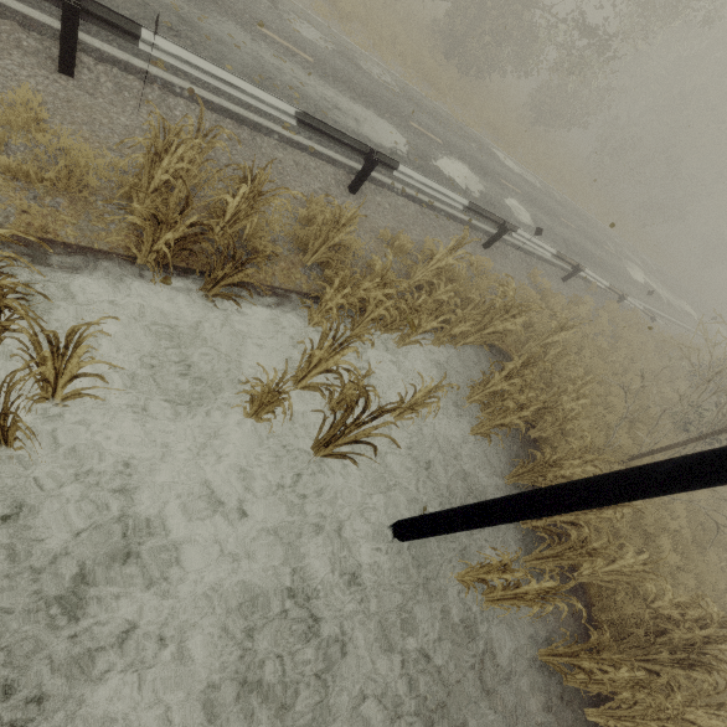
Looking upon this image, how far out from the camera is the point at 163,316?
5.25 m

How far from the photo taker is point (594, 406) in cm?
1077

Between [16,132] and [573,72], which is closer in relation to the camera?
[16,132]

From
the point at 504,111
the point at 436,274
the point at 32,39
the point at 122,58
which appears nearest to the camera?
the point at 32,39

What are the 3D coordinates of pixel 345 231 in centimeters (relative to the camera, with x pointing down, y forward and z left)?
(-202, 605, 27)

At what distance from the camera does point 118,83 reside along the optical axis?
6.16m

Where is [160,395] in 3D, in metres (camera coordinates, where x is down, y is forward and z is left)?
(0.37, 4.76, 2.40)

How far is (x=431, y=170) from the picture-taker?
38.3ft

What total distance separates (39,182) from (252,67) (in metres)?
5.72

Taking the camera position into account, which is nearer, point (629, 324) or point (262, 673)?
point (262, 673)

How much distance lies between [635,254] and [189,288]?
31447 mm

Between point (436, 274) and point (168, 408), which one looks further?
point (436, 274)

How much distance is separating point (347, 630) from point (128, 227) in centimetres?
564

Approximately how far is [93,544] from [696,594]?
8845mm

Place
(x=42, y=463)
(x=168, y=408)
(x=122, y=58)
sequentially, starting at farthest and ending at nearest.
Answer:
1. (x=122, y=58)
2. (x=168, y=408)
3. (x=42, y=463)

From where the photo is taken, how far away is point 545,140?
27999mm

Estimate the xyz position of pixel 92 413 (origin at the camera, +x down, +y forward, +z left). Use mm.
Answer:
(528, 4279, 2867)

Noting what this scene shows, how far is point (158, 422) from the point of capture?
460 cm

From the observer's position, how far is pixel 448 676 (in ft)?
16.5

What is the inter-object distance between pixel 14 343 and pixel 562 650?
789 centimetres

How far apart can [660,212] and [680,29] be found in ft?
46.5

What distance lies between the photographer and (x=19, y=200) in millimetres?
4516

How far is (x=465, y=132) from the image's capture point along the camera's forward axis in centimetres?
1615
